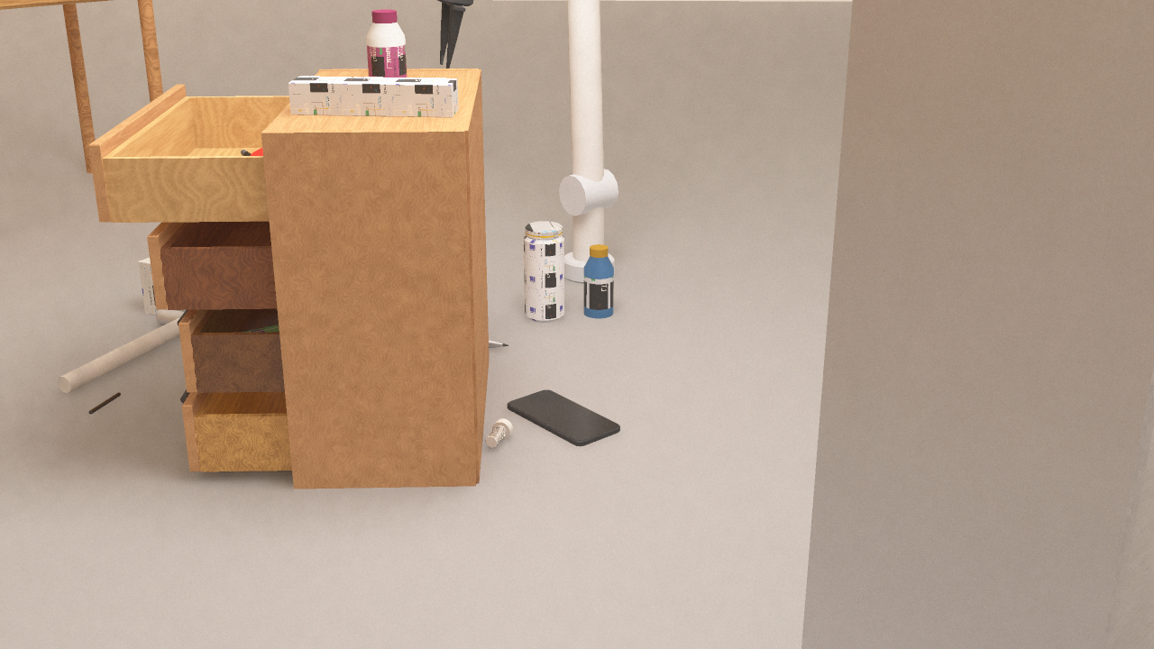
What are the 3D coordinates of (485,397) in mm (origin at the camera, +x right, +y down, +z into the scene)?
(-126, 101, 1713)

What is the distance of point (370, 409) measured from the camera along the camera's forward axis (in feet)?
4.768

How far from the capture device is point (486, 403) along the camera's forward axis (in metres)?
1.715

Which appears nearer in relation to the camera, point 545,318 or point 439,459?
point 439,459

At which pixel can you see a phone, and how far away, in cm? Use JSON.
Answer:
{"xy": [563, 417], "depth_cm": 165.3}

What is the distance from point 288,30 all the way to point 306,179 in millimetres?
3978

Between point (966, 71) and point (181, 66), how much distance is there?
3985 mm

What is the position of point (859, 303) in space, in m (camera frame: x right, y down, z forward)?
(0.177, -0.013, 0.779)

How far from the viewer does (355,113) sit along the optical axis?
1414 millimetres

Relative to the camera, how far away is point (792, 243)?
2395 millimetres

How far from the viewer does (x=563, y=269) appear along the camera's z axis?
6.513ft

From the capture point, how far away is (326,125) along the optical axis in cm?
136.8

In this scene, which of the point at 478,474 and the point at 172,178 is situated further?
the point at 478,474

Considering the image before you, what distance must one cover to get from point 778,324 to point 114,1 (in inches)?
196.33

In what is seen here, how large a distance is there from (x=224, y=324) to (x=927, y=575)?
1028 millimetres

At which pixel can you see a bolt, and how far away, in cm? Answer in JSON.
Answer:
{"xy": [499, 432], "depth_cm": 158.9}

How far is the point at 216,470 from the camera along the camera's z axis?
1500mm

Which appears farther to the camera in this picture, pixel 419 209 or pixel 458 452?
pixel 458 452

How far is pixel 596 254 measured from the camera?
1990 mm
